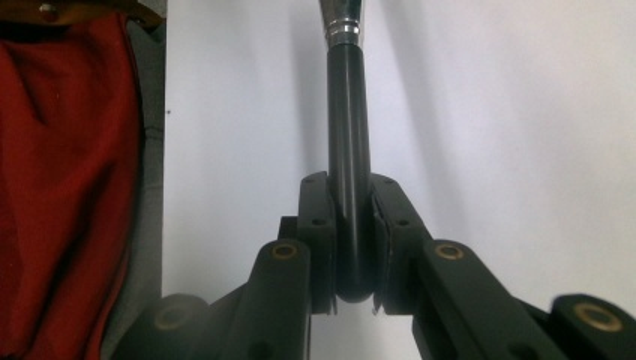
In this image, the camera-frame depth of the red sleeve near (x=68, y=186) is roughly 0.200 m.
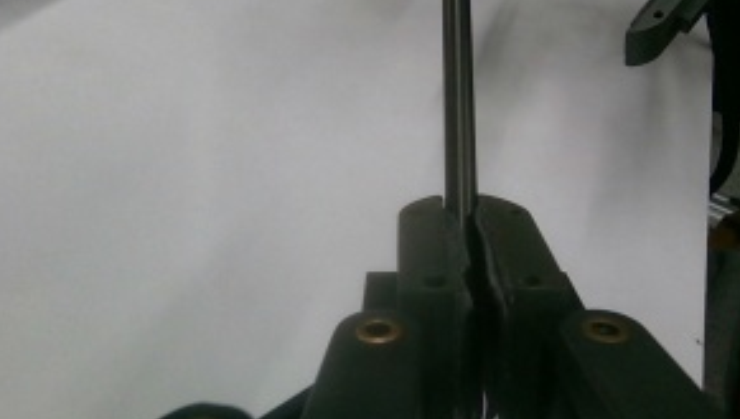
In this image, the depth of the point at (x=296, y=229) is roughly 0.199 m.
